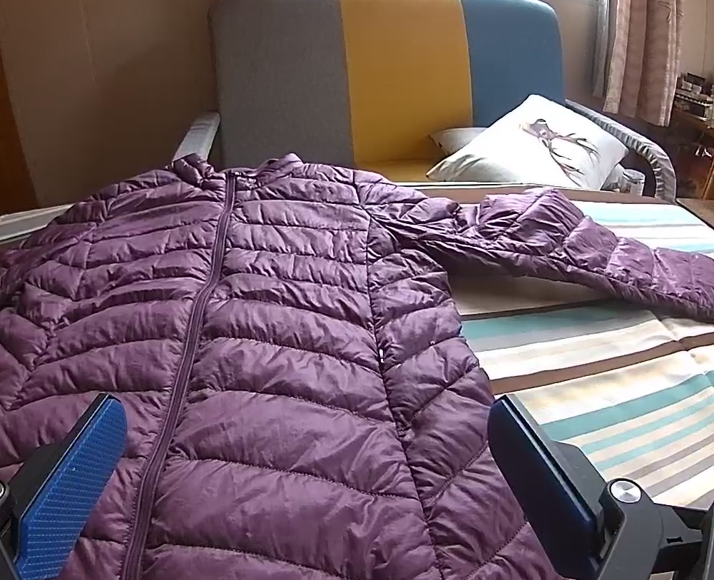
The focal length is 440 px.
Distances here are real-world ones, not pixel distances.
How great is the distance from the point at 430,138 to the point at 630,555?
1.346 meters

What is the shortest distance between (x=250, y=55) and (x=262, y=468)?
3.969ft

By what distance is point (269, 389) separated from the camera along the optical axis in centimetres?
28.5

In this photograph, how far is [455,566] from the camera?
0.617 ft

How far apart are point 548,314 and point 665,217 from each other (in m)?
0.418

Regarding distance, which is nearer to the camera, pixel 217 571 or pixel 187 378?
pixel 217 571

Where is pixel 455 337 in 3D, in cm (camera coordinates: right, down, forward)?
(8.2, 4.0, 36.1)

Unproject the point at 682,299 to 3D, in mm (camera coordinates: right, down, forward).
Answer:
(371, 14, 398)

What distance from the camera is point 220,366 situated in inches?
11.62

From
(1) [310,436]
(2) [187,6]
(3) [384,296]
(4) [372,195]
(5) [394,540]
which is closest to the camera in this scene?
(5) [394,540]

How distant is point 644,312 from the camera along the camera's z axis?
0.399 m

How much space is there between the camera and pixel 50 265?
0.400m

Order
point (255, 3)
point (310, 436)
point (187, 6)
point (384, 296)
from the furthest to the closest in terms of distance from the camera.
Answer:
point (187, 6) > point (255, 3) > point (384, 296) > point (310, 436)

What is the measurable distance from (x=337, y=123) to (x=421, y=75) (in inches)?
11.84

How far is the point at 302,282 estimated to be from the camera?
393 millimetres

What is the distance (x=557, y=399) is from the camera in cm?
30.5

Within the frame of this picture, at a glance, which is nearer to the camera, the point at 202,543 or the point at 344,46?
the point at 202,543

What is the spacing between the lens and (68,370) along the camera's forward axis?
276 millimetres

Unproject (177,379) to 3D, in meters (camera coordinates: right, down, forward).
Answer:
(-0.125, 0.063, 0.287)

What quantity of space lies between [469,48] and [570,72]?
2.251 ft

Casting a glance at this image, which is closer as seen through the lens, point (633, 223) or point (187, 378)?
point (187, 378)

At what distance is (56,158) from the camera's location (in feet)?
4.824

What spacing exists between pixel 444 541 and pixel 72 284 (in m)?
0.405
